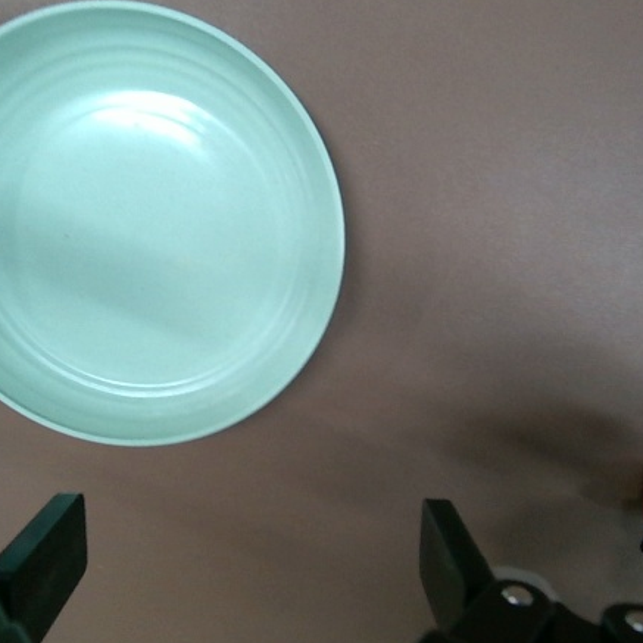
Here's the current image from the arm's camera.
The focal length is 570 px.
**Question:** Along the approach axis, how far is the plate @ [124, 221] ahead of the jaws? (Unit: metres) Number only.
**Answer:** 0.119

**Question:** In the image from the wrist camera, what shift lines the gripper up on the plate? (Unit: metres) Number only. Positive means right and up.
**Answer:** -0.070, 0.097

